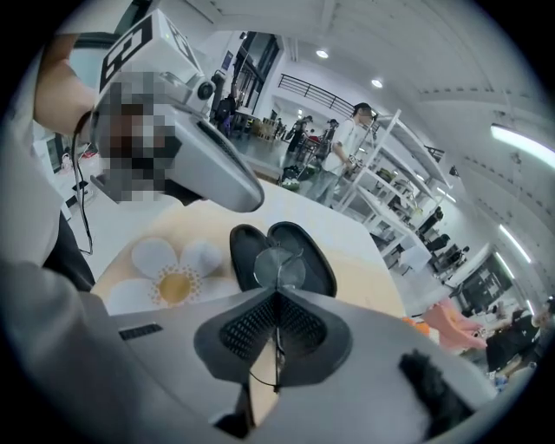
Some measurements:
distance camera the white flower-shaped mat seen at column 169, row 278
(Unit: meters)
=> roughly 0.135 m
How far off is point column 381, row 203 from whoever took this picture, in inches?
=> roughly 52.5 in
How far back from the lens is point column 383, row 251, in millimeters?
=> roughly 1410 mm
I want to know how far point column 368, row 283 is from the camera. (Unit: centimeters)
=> roughly 26.2 cm
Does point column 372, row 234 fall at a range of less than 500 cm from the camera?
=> yes
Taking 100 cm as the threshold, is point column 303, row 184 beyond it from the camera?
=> yes
